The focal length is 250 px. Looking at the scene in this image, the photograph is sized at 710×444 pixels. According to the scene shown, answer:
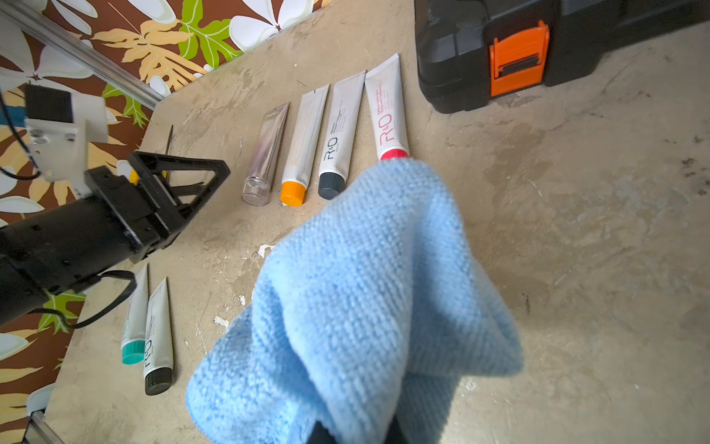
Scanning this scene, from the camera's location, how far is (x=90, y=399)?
1.412 ft

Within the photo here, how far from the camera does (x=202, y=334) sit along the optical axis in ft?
1.120

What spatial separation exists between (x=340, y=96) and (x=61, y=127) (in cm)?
26.3

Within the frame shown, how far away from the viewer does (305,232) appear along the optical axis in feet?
0.266

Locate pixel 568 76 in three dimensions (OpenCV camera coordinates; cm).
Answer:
(17.3, -10.9, 19.9)

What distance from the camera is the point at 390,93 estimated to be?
27.6cm

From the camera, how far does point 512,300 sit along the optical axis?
0.618 ft

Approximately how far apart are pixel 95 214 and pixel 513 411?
0.339 metres

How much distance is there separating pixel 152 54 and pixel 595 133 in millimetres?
852

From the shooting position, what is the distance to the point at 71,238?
0.601 feet

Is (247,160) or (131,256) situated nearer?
(131,256)

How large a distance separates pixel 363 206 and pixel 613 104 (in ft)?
0.800

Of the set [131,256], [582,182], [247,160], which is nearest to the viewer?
[582,182]

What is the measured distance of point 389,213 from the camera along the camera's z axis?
7.3 cm

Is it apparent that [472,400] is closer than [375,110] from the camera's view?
Yes

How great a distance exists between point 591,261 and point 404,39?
0.979ft

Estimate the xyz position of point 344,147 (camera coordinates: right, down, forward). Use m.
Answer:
(-0.009, -0.078, 0.284)

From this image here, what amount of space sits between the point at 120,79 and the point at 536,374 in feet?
3.246

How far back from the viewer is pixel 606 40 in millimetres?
168

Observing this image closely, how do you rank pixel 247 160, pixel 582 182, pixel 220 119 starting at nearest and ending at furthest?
pixel 582 182 < pixel 247 160 < pixel 220 119

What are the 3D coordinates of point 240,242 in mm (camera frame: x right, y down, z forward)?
(-162, 27, 357)

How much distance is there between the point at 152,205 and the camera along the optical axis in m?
0.201

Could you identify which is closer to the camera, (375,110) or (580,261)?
(580,261)
